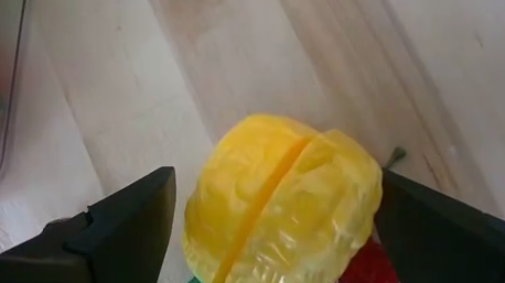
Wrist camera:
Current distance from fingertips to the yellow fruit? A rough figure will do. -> That's about 24 mm.
